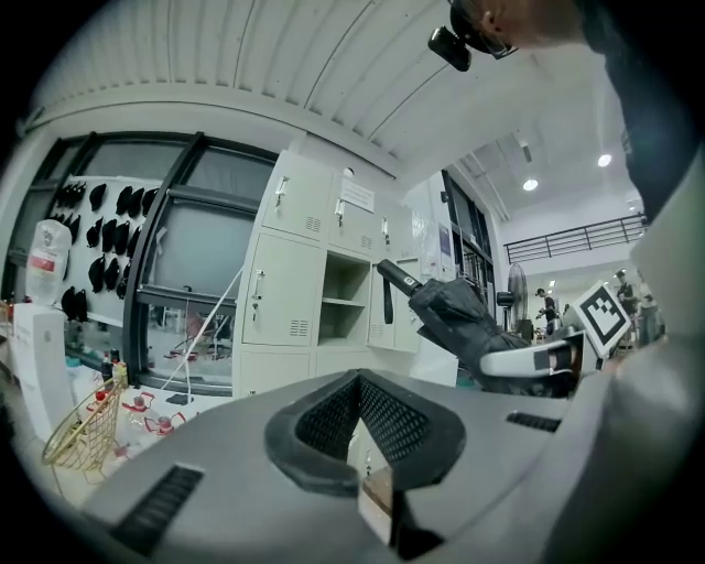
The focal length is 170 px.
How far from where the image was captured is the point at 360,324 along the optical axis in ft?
2.845

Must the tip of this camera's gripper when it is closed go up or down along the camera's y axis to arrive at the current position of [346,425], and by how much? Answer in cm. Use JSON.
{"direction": "down", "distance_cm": 3.0}

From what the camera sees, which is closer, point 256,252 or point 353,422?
point 353,422

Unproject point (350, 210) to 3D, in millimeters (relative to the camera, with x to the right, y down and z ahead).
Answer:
(-15, -373, 827)

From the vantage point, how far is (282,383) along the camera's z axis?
1.788ft

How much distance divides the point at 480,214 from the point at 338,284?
22.199 feet

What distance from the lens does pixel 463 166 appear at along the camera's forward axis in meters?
3.763

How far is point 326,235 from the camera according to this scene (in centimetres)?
73.4

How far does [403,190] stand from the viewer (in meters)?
1.856

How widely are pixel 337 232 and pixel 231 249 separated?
3.187 ft

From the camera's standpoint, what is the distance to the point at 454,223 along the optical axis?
3288mm

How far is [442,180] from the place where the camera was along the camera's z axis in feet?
8.888

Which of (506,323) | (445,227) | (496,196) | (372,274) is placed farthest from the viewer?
(496,196)

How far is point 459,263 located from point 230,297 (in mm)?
3798

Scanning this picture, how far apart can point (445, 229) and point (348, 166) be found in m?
1.724

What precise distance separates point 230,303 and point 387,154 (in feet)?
7.213

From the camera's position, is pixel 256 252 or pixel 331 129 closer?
pixel 256 252

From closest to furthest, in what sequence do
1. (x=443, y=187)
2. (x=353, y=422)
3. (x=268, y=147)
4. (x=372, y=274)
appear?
(x=353, y=422) → (x=372, y=274) → (x=268, y=147) → (x=443, y=187)

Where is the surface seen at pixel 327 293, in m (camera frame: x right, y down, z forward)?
(-0.176, 0.077, 1.114)

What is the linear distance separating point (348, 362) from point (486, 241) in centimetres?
648.1

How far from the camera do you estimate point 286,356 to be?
57.4 centimetres

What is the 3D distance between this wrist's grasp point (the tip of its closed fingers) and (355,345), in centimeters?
69.9

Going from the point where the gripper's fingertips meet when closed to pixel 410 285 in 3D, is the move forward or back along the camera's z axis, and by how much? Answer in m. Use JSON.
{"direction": "forward", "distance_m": 0.135}

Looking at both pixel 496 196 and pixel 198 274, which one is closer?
pixel 198 274

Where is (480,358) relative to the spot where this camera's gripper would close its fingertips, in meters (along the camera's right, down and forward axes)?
(0.144, 0.038, 0.050)

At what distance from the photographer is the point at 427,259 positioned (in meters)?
1.157

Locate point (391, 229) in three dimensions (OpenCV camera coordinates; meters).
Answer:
(0.230, -0.320, 0.968)
